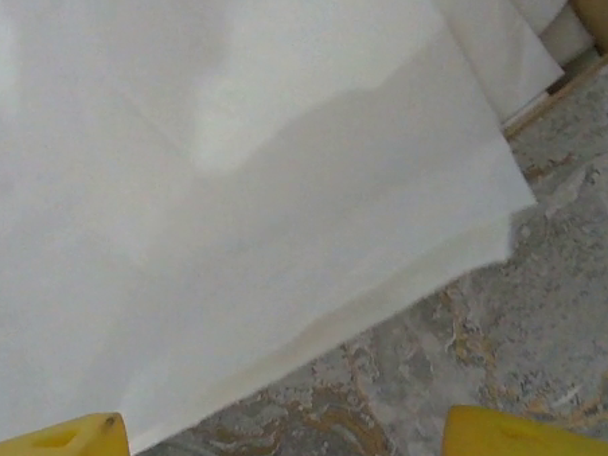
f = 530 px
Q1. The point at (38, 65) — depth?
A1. 0.164 meters.

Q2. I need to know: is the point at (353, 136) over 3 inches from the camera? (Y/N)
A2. Y.

